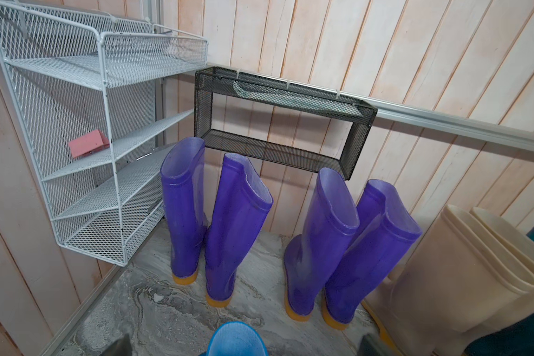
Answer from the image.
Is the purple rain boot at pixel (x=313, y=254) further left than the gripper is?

No

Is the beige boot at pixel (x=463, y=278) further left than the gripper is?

No

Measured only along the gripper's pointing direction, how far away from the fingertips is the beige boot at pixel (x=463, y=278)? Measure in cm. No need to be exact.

Something like 20 centimetres.

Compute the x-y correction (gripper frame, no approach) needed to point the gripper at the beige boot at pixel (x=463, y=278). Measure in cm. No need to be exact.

Move the gripper 32 centimetres right and 15 centimetres down.

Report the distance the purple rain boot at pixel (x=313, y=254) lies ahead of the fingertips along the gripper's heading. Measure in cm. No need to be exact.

Something like 26 centimetres.

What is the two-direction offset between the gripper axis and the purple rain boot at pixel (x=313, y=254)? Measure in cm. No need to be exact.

It's 11 centimetres right and 15 centimetres down.

